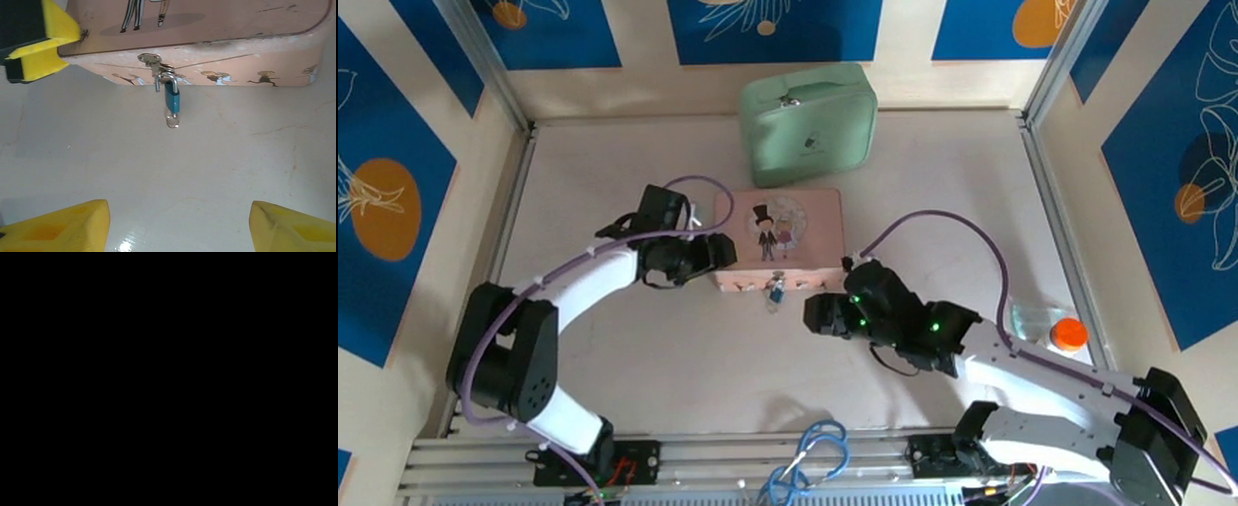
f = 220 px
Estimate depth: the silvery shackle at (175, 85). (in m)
Around 0.207 m.
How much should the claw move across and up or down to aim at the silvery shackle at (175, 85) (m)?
I'd say 0.004 m left and 0.019 m up.
